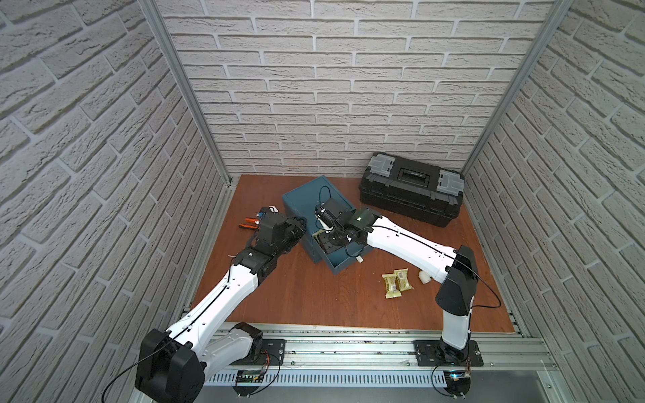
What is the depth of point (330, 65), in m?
0.85
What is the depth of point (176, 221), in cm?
86.9
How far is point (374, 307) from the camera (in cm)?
85.0
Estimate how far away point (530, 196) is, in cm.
81.8
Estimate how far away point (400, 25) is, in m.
0.76
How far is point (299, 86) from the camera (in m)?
0.91
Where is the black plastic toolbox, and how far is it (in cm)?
(415, 189), 97.0 cm
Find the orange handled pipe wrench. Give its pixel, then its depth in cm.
(255, 222), 58.9 cm
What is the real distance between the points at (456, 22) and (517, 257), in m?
0.82
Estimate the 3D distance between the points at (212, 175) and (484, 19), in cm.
118.2
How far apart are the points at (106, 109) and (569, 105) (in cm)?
121.7
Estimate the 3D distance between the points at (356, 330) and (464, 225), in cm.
65.1
